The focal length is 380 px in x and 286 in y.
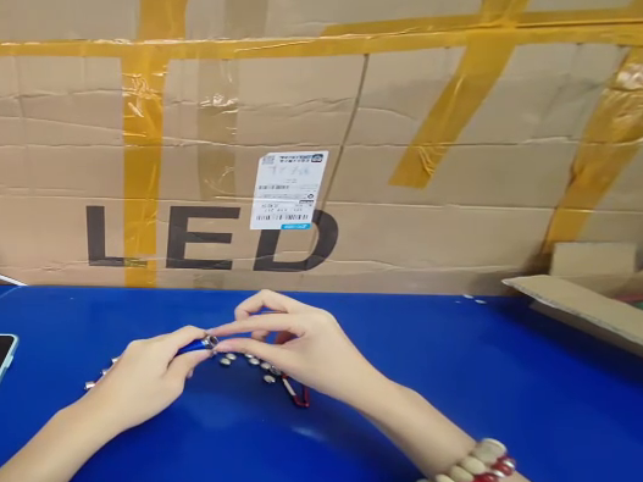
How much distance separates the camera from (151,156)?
43.3 cm

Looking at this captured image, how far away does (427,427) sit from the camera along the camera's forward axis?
0.296 meters

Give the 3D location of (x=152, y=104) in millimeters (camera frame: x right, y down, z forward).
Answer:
(-167, -202, 403)

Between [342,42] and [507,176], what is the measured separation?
28.6 centimetres

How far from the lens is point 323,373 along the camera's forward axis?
0.303 metres

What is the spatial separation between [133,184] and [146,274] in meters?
0.176

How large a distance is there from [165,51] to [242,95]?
4.08 inches

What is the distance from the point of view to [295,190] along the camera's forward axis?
52.6 cm

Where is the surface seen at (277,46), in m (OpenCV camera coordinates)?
(-0.040, -0.267, 0.435)

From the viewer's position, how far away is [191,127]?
0.437 m

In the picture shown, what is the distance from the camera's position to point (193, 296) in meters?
0.567

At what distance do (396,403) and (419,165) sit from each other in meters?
0.367

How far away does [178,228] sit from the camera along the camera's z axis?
19.69 inches

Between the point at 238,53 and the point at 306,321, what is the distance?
0.360 meters

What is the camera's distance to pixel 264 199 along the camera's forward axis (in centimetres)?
51.9

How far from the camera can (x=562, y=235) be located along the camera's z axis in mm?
708

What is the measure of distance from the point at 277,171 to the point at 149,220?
17.5cm

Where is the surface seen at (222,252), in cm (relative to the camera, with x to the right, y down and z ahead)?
(-12.0, 2.0, 54.1)
